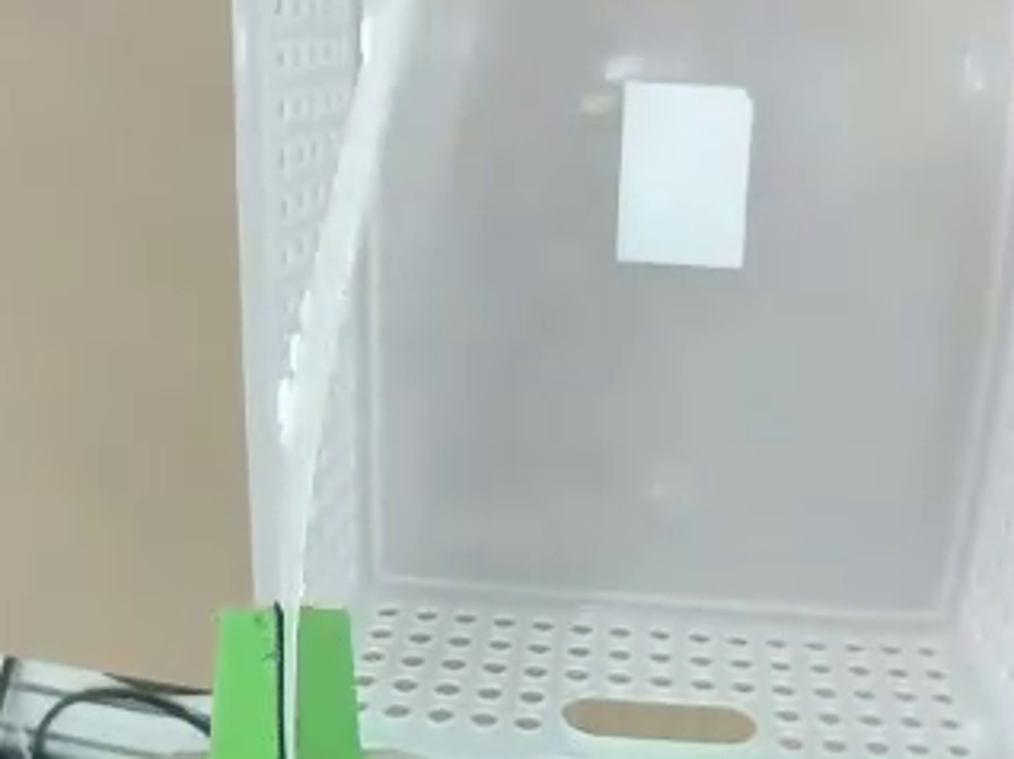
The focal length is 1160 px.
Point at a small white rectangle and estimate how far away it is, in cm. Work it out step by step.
Position in the image: (683, 192)
Edges: (680, 262), (688, 87)
Size in the image = sqrt((688 - 680)^2 + (262 - 87)^2) = 175 px
Real size ≈ 4.9 cm
Depth = focal length * real size / size in the image = 1160 * 4.9 / 175 = 32.5 cm
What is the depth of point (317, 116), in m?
0.288
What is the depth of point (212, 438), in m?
0.361
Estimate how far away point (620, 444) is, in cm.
33.6
